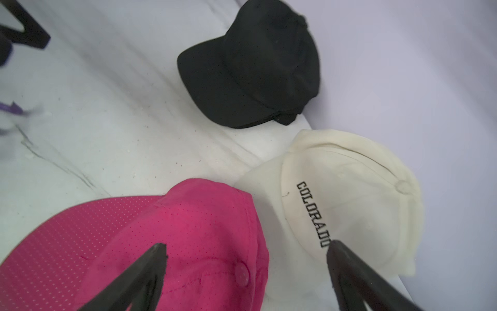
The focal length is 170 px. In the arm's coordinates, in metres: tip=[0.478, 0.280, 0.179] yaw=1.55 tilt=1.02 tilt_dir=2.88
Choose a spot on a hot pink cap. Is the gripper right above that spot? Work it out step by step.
Hot pink cap: at (193, 223)
Spot straight below the gripper: (215, 253)
Offset right in the picture ≈ -0.022 m
Offset up in the picture ≈ 0.023 m
Picture right, in the arm's axes = (cos(yaw), sin(yaw)) = (cos(1.55), sin(1.55)) = (0.021, 1.000)
Picture up, in the arm's axes = (-sin(yaw), cos(yaw)) = (-1.000, 0.021)
Move = offset right * picture right + offset up * picture up = -0.022 * (0.021, 1.000) + 0.023 * (-1.000, 0.021) = (-0.023, -0.022) m
Goal = tip + move = (0.478, 0.280) + (-0.023, -0.022) = (0.455, 0.258) m
Length of the move = sqrt((-0.023)^2 + (-0.022)^2) = 0.032 m
Lined up (within 0.02 m)? 0.032 >= 0.02, so no
